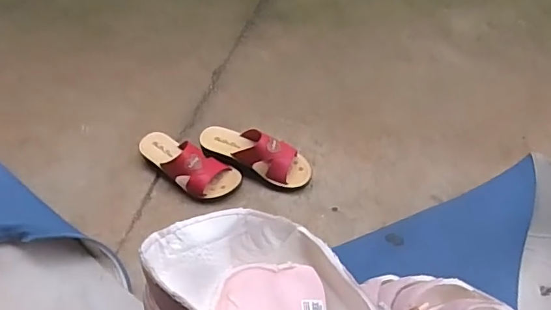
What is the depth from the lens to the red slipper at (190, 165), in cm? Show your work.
Edge pixels: (140, 139), (230, 192)
Physical size across the line of sight ≈ 19.8 cm
Size in the image = √((230 - 140)² + (192 - 139)²) = 104 px
Focal length ≈ 490 px
Distance from the camera = focal length · physical size / size in the image = 490 · 19.8 / 104 = 93.3 cm
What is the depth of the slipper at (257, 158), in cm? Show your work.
Edge pixels: (208, 127), (310, 179)
Physical size across the line of sight ≈ 21.8 cm
Size in the image = √((310 - 208)² + (179 - 127)²) = 114 px
Distance from the camera = focal length · physical size / size in the image = 490 · 21.8 / 114 = 93.7 cm
